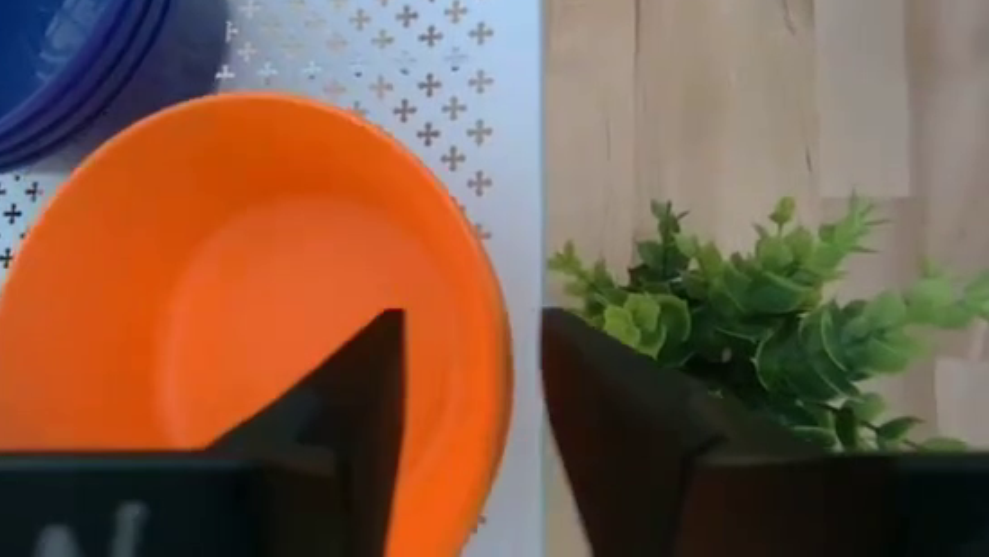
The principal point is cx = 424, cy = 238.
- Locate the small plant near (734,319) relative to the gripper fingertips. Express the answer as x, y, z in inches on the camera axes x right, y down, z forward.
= [3.2, 0.2, 2.4]
